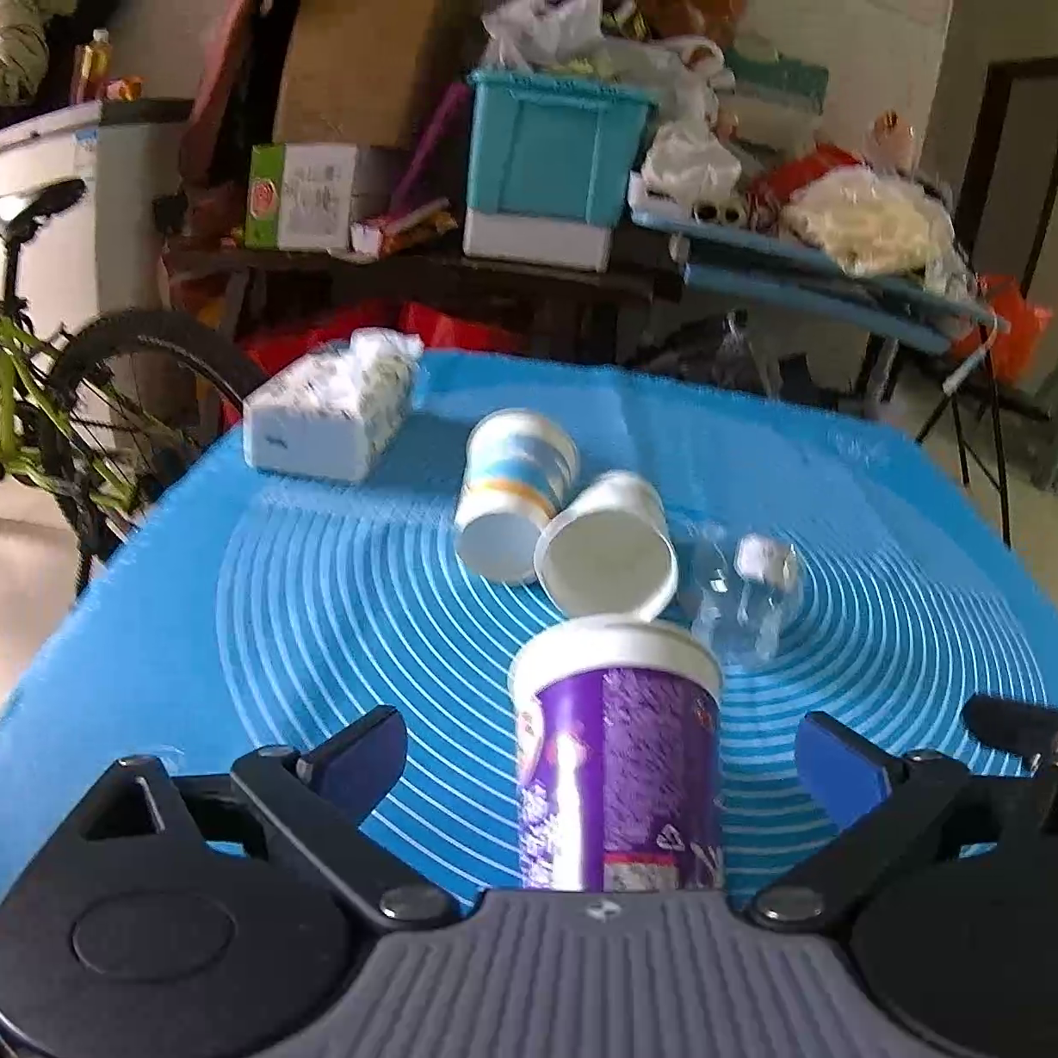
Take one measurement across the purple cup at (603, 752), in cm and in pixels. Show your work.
Actual size ≈ 6.1 cm
Endpoints: (518, 754), (717, 751)
Size in the image = √((717 - 518)² + (754 - 751)²) = 199 px
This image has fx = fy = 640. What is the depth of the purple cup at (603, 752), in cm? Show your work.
Distance = focal length · actual size / size in the image = 640 · 6.1 / 199 = 19.6 cm
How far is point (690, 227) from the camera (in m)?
0.923
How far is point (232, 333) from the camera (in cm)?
102.8
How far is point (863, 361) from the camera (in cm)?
152.0
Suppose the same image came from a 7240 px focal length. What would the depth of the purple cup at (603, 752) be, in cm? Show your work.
Distance = focal length · actual size / size in the image = 7240 · 6.1 / 199 = 221.9 cm
